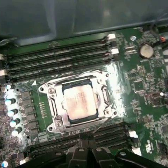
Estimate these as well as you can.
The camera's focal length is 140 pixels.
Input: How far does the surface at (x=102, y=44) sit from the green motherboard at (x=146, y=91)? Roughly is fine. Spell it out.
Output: Four inches
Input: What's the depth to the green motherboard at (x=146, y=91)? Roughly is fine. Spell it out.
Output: Eight inches
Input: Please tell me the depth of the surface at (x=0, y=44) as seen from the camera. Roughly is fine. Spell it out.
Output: Seven inches
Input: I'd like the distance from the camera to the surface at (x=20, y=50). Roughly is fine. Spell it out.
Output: Seven inches
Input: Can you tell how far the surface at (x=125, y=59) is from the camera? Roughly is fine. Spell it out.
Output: Eight inches
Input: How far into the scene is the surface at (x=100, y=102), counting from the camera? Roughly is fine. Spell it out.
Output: Eight inches
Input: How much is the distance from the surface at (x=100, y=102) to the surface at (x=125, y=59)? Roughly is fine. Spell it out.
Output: Three inches
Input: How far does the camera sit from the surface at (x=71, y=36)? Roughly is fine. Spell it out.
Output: Eight inches
